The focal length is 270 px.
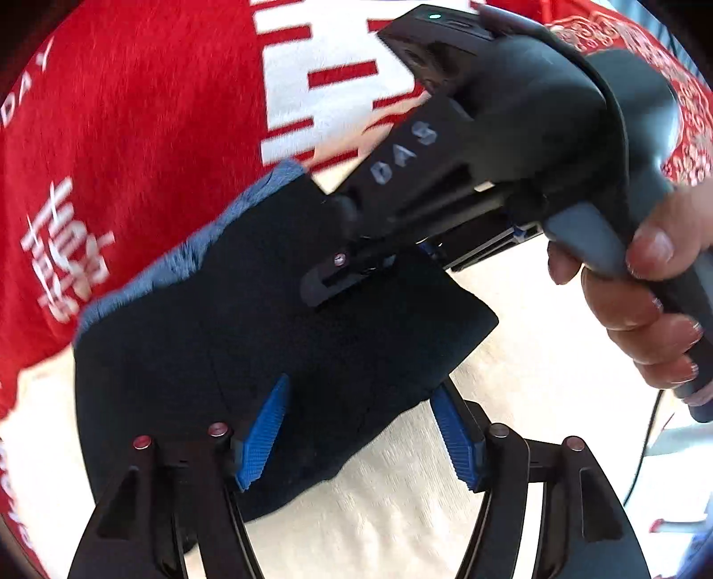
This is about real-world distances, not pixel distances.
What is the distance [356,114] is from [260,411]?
29.2 cm

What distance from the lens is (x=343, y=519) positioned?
13.8cm

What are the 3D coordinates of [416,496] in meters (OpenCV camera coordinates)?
(0.040, 0.131, 0.144)

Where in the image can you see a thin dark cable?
(645, 445)

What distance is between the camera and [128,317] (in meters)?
0.148

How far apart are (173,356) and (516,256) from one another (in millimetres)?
291

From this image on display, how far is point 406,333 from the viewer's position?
12.2cm

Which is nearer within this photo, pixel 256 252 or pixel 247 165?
pixel 256 252

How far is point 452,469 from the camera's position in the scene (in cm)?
15.1

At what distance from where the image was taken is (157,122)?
15.2 centimetres

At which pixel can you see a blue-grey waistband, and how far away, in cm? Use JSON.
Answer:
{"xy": [187, 254], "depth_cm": 17.1}

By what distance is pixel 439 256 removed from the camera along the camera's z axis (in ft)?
0.471

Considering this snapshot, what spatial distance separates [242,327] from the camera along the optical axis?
0.145 metres

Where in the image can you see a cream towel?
(512, 422)

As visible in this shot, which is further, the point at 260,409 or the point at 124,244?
the point at 124,244

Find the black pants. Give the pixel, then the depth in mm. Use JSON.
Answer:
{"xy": [250, 356], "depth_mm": 138}

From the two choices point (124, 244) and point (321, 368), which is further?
point (124, 244)

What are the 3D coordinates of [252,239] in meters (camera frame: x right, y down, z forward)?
(-0.067, -0.038, 0.164)

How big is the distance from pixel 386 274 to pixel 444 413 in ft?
0.236

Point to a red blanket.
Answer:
(133,133)

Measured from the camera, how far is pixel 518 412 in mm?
165

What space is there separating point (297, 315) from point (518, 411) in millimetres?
170
